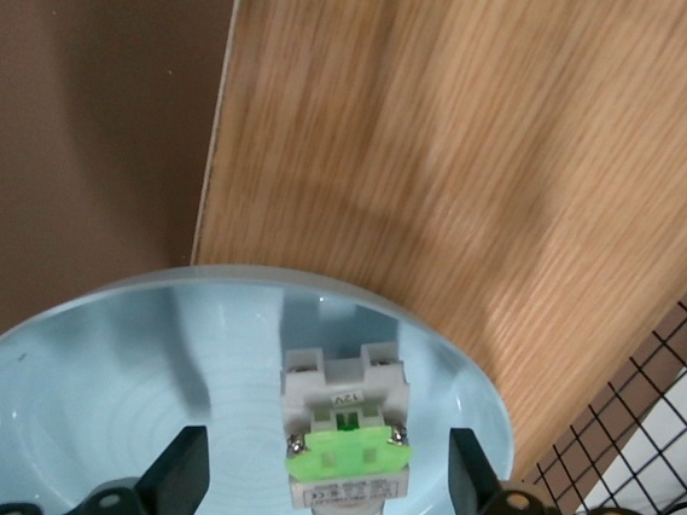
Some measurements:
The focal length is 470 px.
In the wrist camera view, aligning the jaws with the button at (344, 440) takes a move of 0.007 m right and 0.021 m up.
